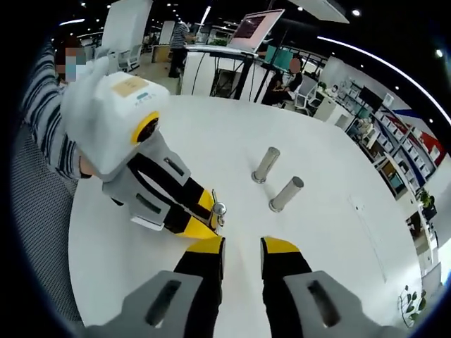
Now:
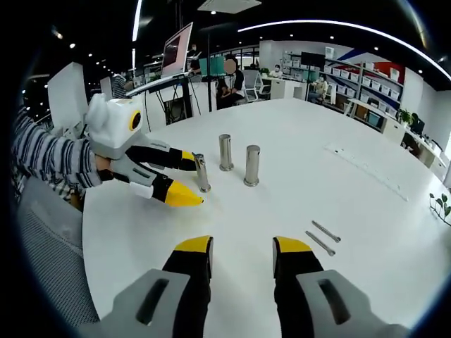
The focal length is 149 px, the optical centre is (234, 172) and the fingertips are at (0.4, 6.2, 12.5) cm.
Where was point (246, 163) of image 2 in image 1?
[283, 189]
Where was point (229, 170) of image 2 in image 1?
[260, 182]
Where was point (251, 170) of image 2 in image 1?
[283, 198]
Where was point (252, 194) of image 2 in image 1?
[271, 220]
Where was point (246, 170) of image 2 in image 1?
[279, 194]
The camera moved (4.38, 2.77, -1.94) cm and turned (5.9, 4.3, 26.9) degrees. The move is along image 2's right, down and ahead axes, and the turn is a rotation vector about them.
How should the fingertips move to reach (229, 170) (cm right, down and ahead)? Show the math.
Match in image 1: (260, 182)
Lens distortion: small
Corrected for the turn = (260, 182) rotated by (-5.9, -4.3, -26.9) degrees = (254, 187)
Disparity in x = 254 - 229 = 25 px
Pixels from centre = 254 - 234 = 20 px
Depth = (focal length * move right - pixels from centre * move ahead) / disparity = (149 * 4.38 - 20 * (-1.94)) / 25 = (652.62 - (-38.8)) / 25 = 691.42 / 25 = 27.7 cm
Right of the camera = (x - centre x) * depth / focal length = (229 - 234) * 27.7 / 149 = -0.9 cm
Down from the camera = (y - centre y) * depth / focal length = (170 - 172) * 27.7 / 149 = -0.4 cm
From the fingertips = (right, down, depth) - fingertips = (-0.9, -0.4, 27.7) - (0.4, 6.2, 12.5) = (-1.3, -6.6, 15.2) cm
Would closing now pinch that exact spot? no
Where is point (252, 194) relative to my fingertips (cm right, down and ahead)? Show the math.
Match in image 1: (271, 220)
Lens distortion: too large to triangulate
Depth by eye: about 22.8 cm
Right of the camera = (x - centre x) * depth / focal length = (252 - 234) * 22.8 / 149 = 2.8 cm
Down from the camera = (y - centre y) * depth / focal length = (194 - 172) * 22.8 / 149 = 3.4 cm
From the fingertips = (right, down, depth) - fingertips = (2.8, 3.4, 22.8) - (0.4, 6.2, 12.5) = (2.4, -2.8, 10.3) cm
Would closing now pinch that exact spot? no
